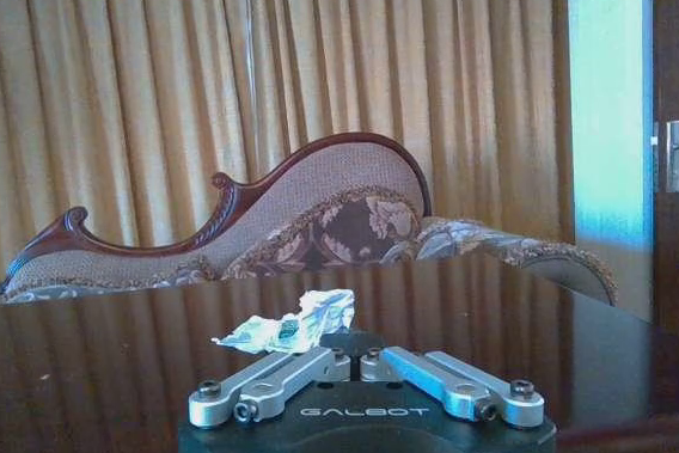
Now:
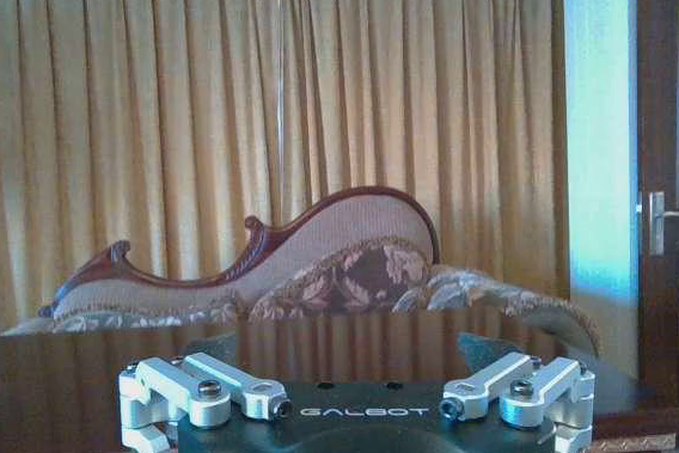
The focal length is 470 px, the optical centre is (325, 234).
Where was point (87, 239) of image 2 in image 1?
[48, 208]
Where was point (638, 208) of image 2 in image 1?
[654, 140]
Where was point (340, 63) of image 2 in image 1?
out of view
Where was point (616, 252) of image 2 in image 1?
[627, 193]
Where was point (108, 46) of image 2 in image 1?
out of view
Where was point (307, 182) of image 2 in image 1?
[285, 134]
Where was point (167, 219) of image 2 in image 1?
[134, 183]
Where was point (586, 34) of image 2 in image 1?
out of view
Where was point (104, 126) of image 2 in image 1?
[55, 82]
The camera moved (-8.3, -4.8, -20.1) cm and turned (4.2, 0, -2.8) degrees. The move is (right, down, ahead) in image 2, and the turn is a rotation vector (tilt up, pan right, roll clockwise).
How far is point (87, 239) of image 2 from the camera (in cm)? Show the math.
Same point in image 1: (48, 208)
Lens distortion: small
With the camera's turn undone = (48, 208) rotated by (-4.2, 0, 2.8) degrees = (49, 229)
Shift in x = 49 − 87 = -38 px
Pixels from centre = 49 − 325 = -276 px
Depth = (focal length × move right − pixels from centre × move ahead) / shift = (470 × (-8.3) − (-276) × (-20.1)) / (-38) = (-3901 − 5547.6) / (-38) = -9448.6 / (-38) = 248.6 cm
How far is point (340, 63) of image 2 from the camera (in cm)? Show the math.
Same point in image 1: out of view, so can't triangulate
Depth ≈ 256.6 cm
